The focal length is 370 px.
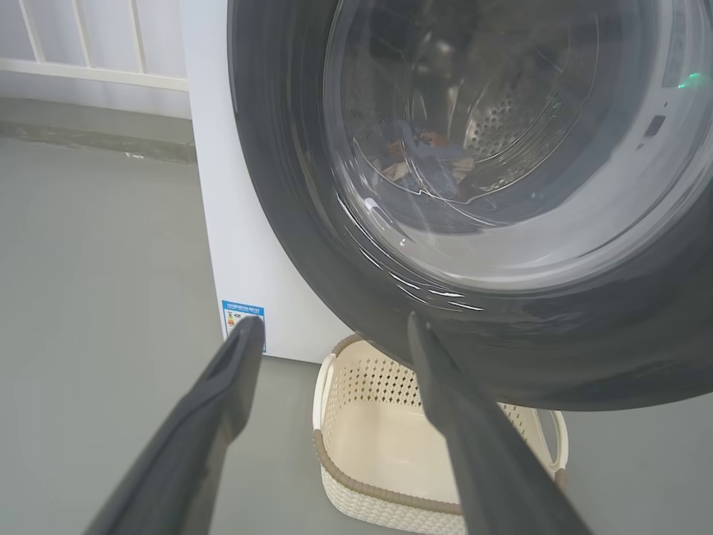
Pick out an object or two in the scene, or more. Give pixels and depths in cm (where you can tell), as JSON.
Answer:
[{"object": "door glass", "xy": [524, 148]}, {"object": "basket", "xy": [384, 438], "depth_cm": 54.9}]

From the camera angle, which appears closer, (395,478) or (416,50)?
(416,50)

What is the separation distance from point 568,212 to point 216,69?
1.393 ft

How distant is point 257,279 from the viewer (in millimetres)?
511

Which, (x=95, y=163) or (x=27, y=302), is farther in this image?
(x=95, y=163)

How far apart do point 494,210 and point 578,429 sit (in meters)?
0.408

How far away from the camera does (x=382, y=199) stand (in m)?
0.427

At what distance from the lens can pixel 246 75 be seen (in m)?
0.327

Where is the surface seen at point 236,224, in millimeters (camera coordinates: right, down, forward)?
(-153, -54, 458)

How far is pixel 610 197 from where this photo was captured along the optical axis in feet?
1.372

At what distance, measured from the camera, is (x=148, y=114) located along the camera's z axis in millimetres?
1137

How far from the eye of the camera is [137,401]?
525mm

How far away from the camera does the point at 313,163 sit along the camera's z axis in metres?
0.387

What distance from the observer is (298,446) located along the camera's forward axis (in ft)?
1.683

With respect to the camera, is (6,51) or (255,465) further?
(6,51)

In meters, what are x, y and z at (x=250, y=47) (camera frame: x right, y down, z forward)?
(-0.095, -0.197, 0.315)

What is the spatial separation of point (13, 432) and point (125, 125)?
36.85 inches

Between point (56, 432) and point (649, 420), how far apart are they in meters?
0.918
